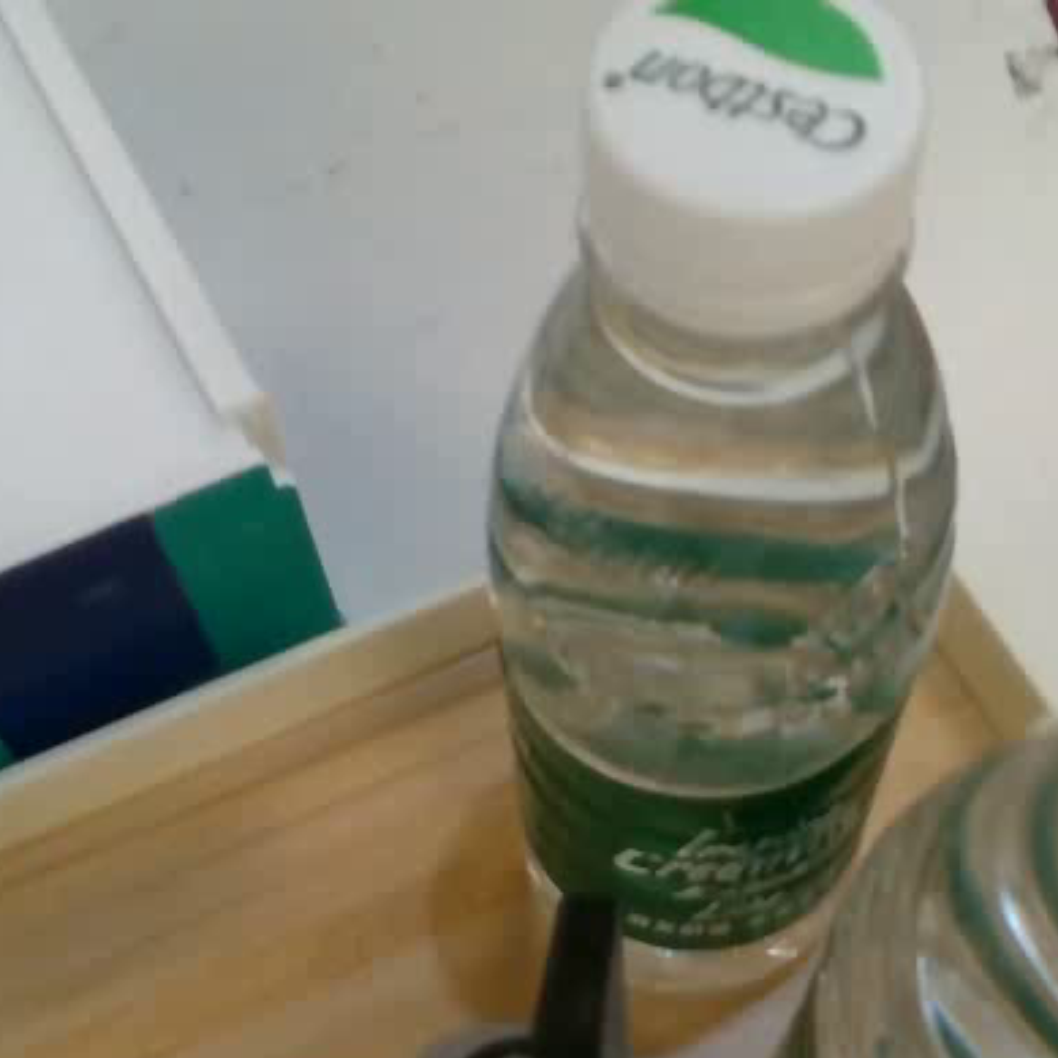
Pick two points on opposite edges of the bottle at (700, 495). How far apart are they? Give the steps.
Physical span ≈ 5.3 cm
Edges: (493, 495), (953, 495)
Span in the image = 953 - 493 = 460 px
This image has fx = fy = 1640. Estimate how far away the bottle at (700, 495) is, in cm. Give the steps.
Depth = focal length · physical span / span in the image = 1640 · 5.3 / 460 = 18.9 cm
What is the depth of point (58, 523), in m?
0.263
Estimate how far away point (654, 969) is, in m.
0.282
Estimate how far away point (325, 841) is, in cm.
31.3
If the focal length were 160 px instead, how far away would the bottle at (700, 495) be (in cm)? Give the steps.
Depth = focal length · physical span / span in the image = 160 · 5.3 / 460 = 1.8 cm
